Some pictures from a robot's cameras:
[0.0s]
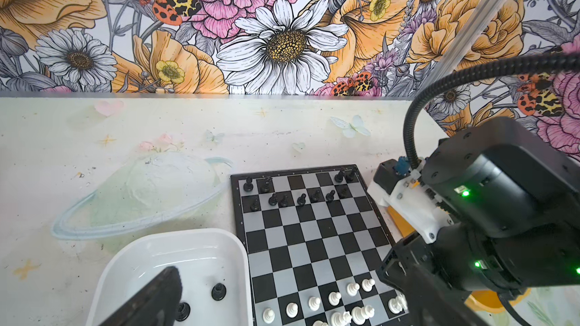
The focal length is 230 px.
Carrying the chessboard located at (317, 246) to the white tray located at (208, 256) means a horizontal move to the left in the frame.
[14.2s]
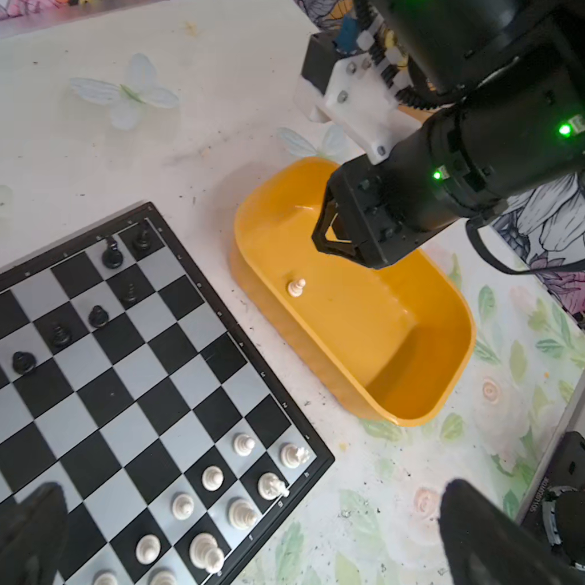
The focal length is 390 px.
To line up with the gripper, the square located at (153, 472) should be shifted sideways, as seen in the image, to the right.
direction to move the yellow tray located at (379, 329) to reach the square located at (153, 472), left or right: left
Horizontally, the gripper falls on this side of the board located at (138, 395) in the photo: right
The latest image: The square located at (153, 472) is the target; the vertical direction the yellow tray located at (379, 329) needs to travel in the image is down.
